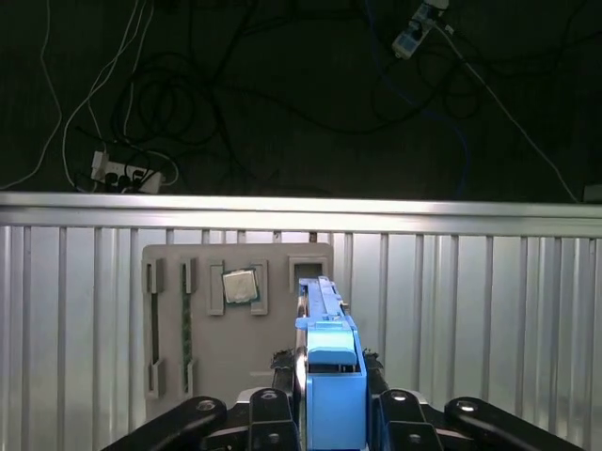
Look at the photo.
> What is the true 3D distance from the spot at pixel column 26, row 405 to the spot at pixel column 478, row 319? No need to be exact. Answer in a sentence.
From the spot at pixel column 26, row 405 to the spot at pixel column 478, row 319 it is 20 in.
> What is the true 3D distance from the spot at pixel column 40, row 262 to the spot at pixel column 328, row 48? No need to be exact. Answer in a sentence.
From the spot at pixel column 40, row 262 to the spot at pixel column 328, row 48 it is 43 in.
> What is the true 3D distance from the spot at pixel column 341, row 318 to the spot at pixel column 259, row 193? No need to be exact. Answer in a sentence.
From the spot at pixel column 341, row 318 to the spot at pixel column 259, row 193 it is 43 in.
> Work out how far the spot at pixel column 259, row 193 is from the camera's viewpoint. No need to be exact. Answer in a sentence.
As far as I can tell, the spot at pixel column 259, row 193 is 48 in from the camera.
